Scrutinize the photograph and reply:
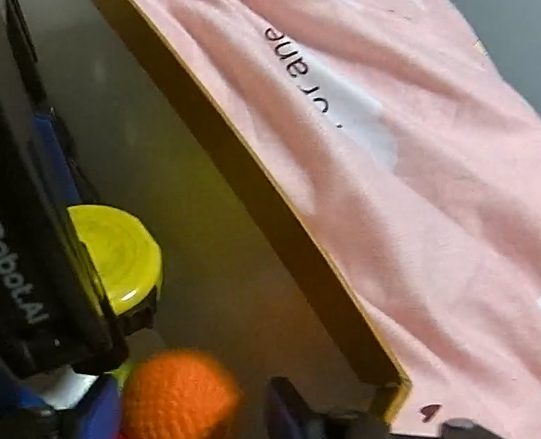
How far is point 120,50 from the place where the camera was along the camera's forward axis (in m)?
0.188

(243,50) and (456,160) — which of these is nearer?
(243,50)

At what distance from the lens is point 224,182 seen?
17.6 cm

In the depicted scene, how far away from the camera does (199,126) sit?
0.573 feet

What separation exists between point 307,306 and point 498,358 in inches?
10.09

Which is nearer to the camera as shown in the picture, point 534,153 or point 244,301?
point 244,301

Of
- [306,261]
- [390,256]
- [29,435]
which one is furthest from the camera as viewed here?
[390,256]

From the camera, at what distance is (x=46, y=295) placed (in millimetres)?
83

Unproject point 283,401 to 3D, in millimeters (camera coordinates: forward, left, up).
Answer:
(114, -3, -40)

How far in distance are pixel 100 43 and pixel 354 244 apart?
0.191 m

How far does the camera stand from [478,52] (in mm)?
931

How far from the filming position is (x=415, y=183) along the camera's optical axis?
0.420m

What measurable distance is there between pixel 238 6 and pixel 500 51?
4.927ft

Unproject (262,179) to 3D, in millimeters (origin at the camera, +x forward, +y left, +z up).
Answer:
(165, 2, 12)

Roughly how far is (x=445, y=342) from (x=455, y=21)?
2.592ft

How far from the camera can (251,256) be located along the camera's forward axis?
0.179 m

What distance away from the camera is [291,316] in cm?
17.5

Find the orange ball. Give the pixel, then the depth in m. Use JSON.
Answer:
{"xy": [177, 409], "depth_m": 0.131}
